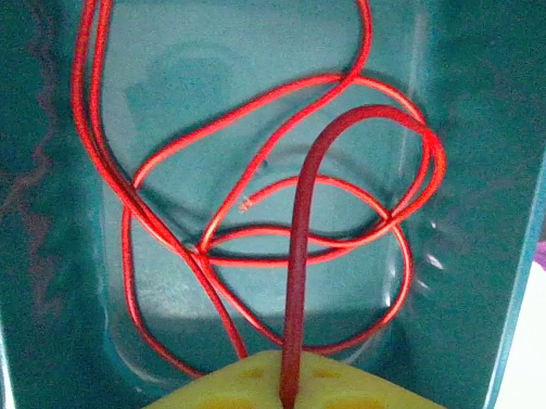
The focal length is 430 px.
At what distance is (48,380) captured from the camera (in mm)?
137

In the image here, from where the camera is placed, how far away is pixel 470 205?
0.160m

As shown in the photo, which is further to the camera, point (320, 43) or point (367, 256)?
point (367, 256)

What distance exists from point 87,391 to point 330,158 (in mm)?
135

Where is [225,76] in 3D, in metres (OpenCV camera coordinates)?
(-0.018, -0.049, 0.165)

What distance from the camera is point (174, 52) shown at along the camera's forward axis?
0.524 feet

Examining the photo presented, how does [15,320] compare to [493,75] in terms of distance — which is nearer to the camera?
[15,320]

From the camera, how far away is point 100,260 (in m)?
0.174

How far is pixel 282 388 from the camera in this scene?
71 millimetres

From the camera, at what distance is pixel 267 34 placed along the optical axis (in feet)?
0.538

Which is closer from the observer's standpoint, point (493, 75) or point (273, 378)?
point (273, 378)

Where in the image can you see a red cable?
(299, 277)

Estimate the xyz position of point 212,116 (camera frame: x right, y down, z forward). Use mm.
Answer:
(-24, -34, 169)

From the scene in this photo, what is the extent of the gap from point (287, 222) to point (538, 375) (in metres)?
0.190

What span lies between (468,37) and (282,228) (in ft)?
0.342

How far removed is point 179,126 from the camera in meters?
0.167

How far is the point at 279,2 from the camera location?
0.530ft
